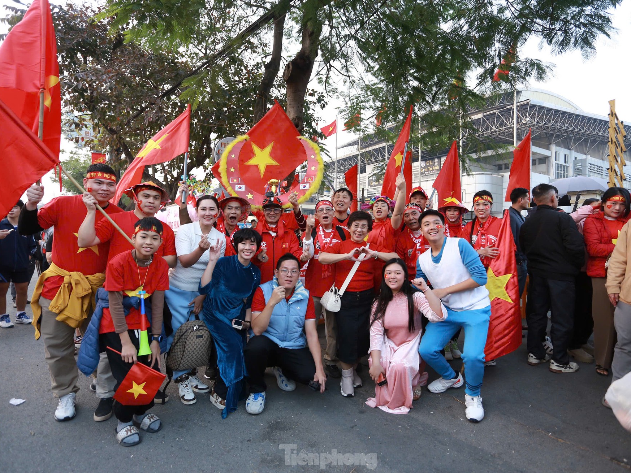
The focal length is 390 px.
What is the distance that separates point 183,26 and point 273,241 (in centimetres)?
254

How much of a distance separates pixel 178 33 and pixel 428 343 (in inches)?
164

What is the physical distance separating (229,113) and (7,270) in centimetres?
498

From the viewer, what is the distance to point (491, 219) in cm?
436

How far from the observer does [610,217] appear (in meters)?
4.04

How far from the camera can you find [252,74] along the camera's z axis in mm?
8840

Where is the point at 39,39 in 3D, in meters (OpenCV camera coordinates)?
(-2.03, -1.45, 2.98)

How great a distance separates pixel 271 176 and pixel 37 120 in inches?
90.0

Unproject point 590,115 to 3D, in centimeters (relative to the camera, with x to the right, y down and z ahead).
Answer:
(2449, -1075, 3430)

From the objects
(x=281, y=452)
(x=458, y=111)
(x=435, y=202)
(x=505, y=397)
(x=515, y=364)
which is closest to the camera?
(x=281, y=452)

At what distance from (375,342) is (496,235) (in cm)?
190

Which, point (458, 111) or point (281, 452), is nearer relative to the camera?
point (281, 452)

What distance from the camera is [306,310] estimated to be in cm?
357

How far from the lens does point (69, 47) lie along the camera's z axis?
7918 millimetres

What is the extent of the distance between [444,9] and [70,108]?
26.4ft

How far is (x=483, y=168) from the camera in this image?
580cm

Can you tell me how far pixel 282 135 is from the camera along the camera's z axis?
4.81 metres

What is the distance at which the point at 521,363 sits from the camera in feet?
14.0

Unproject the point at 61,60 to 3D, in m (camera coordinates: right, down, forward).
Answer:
(-5.12, -3.57, 8.15)

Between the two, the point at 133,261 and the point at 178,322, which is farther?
the point at 178,322

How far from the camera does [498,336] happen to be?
3806mm

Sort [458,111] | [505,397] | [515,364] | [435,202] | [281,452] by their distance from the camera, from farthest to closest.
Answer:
[435,202] → [458,111] → [515,364] → [505,397] → [281,452]

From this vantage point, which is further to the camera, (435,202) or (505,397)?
(435,202)
